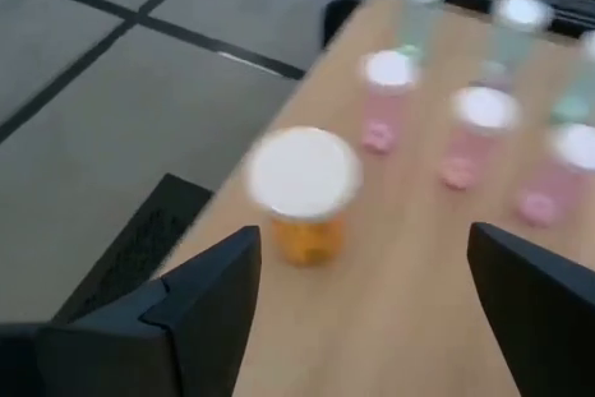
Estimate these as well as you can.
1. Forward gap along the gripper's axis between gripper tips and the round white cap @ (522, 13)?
6.3 in
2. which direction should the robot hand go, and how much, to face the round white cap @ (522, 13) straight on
4.1 in to the right; 2.4 in up
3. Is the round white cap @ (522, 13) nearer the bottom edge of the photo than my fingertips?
no
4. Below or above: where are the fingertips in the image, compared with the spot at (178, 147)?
below
